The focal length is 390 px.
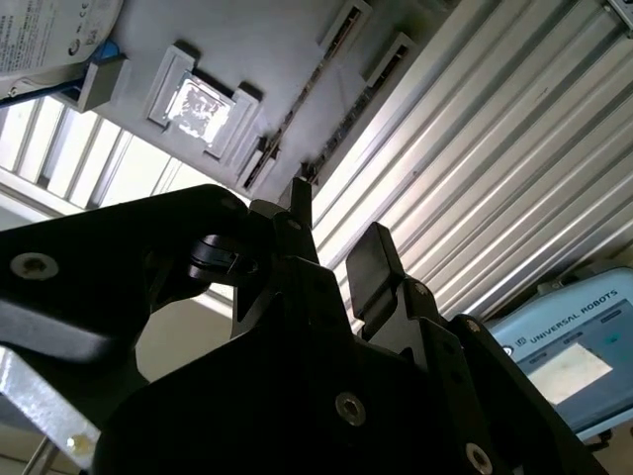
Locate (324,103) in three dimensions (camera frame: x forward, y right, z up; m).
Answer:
(0.269, 0.007, 0.092)

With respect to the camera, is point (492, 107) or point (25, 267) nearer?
point (25, 267)

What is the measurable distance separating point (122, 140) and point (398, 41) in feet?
0.68

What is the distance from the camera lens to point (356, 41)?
0.815 ft

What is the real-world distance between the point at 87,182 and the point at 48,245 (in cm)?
27.0

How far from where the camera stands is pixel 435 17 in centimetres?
24.6

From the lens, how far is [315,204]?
31.7 centimetres

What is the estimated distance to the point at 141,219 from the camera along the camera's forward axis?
9.1cm

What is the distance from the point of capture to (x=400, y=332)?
0.345 feet

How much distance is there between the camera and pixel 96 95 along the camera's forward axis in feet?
0.80

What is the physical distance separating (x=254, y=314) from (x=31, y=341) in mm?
47

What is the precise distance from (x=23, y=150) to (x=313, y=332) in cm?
32.1

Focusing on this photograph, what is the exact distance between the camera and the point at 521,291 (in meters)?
0.37

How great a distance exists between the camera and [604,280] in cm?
31.7

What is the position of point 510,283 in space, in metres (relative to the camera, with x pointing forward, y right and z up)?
(0.363, 0.182, -0.044)

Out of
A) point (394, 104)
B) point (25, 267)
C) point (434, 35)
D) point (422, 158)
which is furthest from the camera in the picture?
point (422, 158)

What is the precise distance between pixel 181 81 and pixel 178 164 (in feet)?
0.22

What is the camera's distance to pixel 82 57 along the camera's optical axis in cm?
22.3

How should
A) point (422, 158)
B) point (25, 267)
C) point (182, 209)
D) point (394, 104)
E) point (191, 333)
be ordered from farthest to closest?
point (191, 333) > point (422, 158) > point (394, 104) > point (182, 209) > point (25, 267)

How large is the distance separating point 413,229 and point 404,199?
0.03 metres

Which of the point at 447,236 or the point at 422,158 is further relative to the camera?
the point at 447,236

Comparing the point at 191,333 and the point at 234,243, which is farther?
the point at 191,333

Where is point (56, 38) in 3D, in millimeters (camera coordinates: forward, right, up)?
(191, -127, 98)
